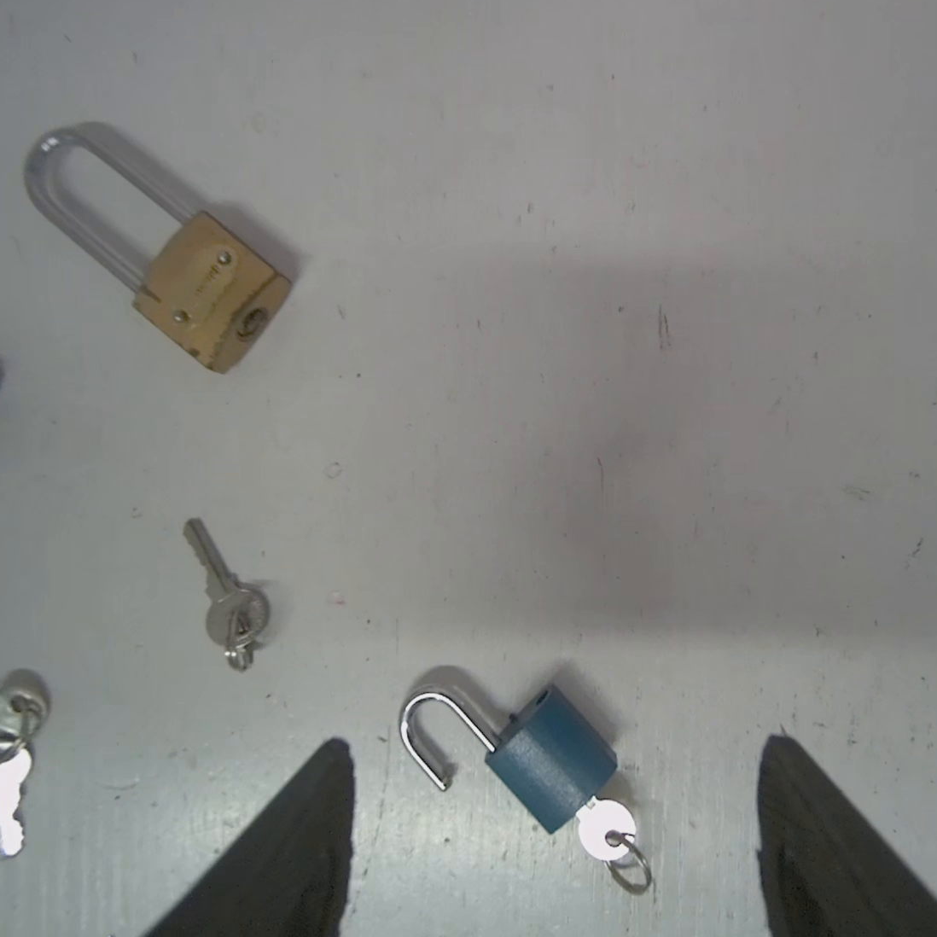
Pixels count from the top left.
Is it true that the long-shackled brass padlock is anywhere but the left half of the image?
=> No
Which way should the long-shackled brass padlock slide to reach the nearer side edge of the photo, right or left?
=> Left
